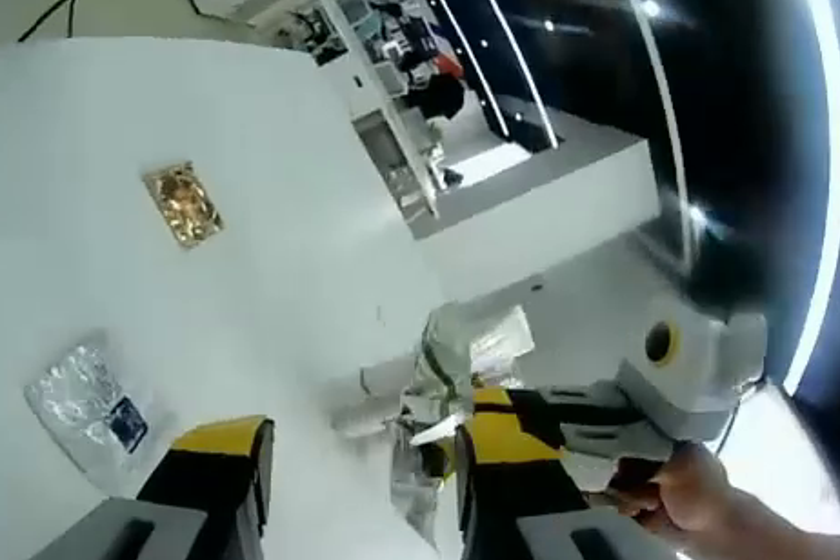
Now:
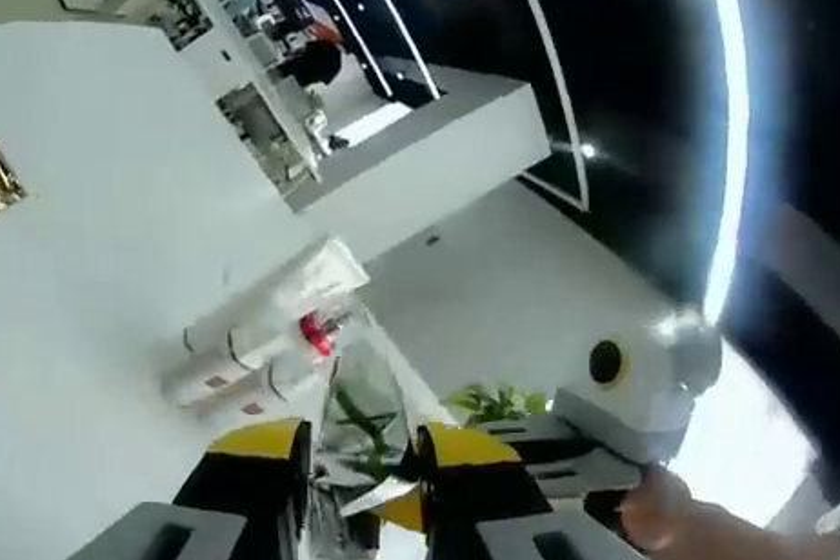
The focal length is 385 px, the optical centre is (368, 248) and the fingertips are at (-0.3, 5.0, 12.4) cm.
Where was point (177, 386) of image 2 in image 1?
[348, 424]
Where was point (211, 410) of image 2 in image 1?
[369, 447]
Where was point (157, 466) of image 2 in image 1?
[321, 498]
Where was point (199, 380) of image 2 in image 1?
[373, 420]
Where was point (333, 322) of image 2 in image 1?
[496, 379]
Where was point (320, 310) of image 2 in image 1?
[489, 368]
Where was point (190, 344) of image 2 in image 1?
[366, 386]
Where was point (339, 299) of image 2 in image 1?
[504, 361]
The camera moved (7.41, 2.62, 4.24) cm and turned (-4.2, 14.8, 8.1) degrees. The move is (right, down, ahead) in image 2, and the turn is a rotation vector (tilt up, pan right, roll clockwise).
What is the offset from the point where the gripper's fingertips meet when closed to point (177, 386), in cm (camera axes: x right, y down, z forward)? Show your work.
Match in image 1: (348, 424)
Lens distortion: too large to triangulate
Depth by eye: about 26.3 cm
Right of the camera: about -15.1 cm
Down from the camera: about 10.9 cm
Offset = (right, down, depth) - fingertips = (-15.1, 10.9, 26.3) - (-0.3, 5.0, 12.4) = (-14.8, 5.9, 13.9) cm
Is that point where the fingertips would close? no
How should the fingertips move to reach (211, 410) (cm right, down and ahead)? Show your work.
Match in image 1: (369, 447)
Lens distortion: too large to triangulate
Depth by eye: about 28.7 cm
Right of the camera: about -13.3 cm
Down from the camera: about 13.7 cm
Offset = (right, down, depth) - fingertips = (-13.3, 13.7, 28.7) - (-0.3, 5.0, 12.4) = (-13.0, 8.7, 16.3) cm
Is that point where the fingertips would close? no
